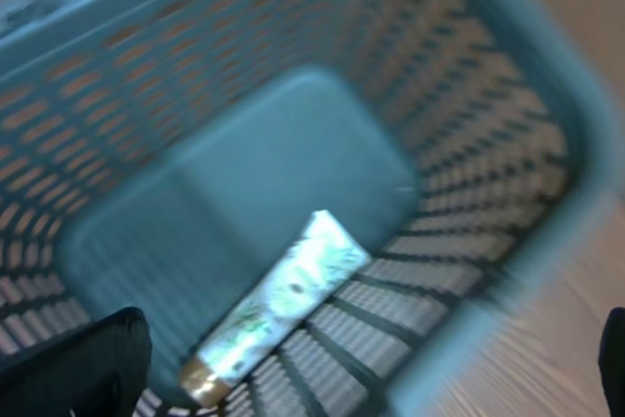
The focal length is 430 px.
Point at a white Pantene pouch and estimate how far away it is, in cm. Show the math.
Location: (319, 262)
Edges: (182, 385), (346, 232)
Apparent span = sqrt((346 - 182)**2 + (385 - 232)**2) = 224 px
True span ~ 21.3 cm
Distance from the camera = focal length * true span / apparent span = 430 * 21.3 / 224 = 40.9 cm
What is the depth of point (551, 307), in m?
0.577
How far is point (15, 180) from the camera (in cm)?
30.8
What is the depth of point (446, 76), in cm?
38.8
